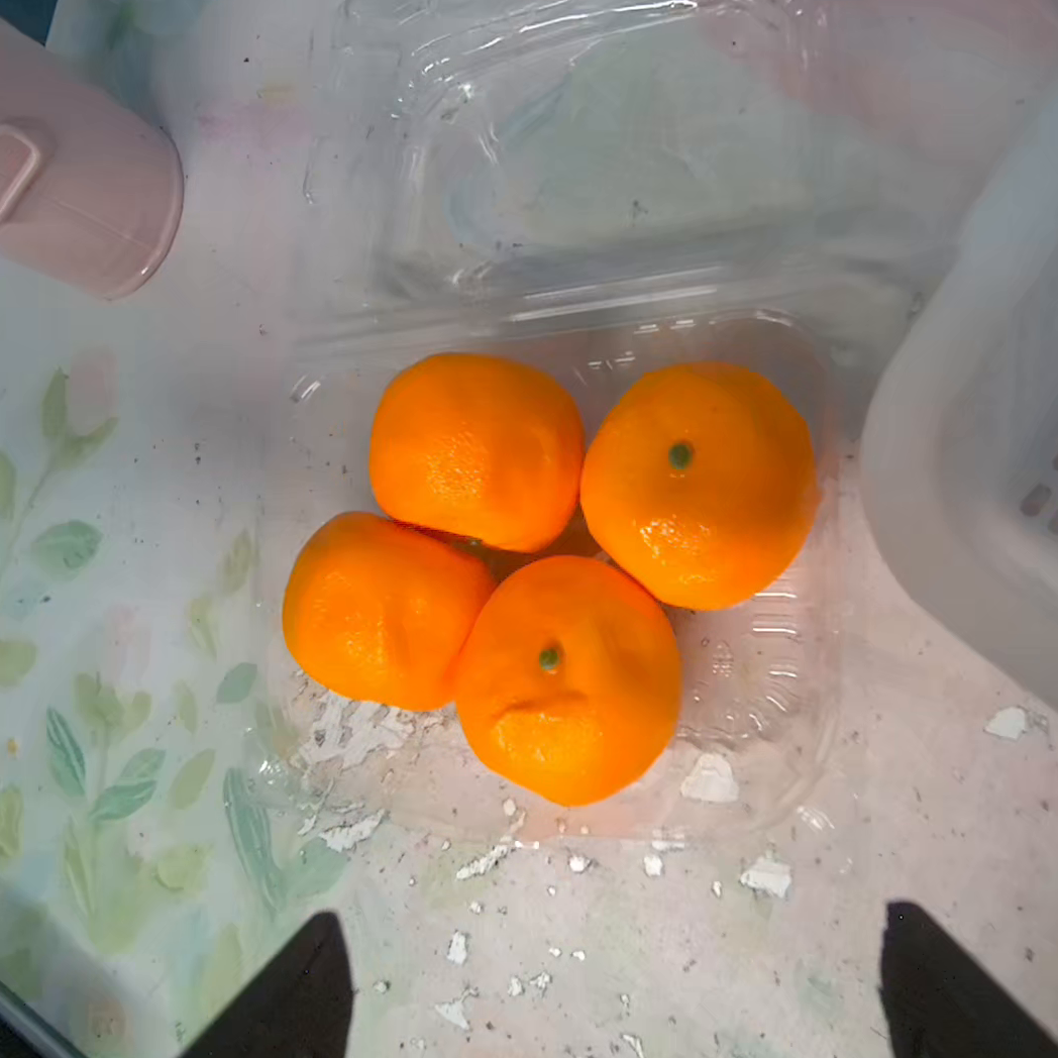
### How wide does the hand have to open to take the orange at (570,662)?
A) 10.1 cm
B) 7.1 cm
B

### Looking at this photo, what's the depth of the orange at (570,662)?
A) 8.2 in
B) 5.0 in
A

